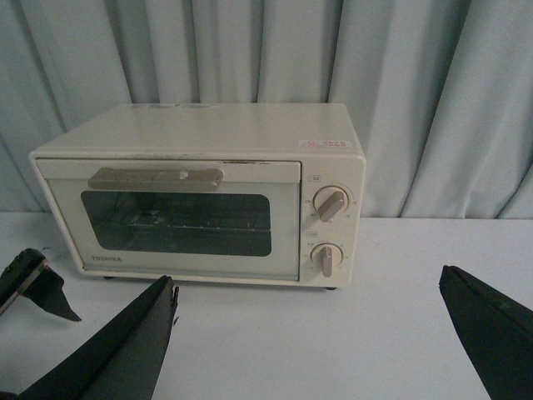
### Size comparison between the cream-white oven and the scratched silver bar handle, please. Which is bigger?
the cream-white oven

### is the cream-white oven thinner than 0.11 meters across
no

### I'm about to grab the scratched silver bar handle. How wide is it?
approx. 0.022 meters

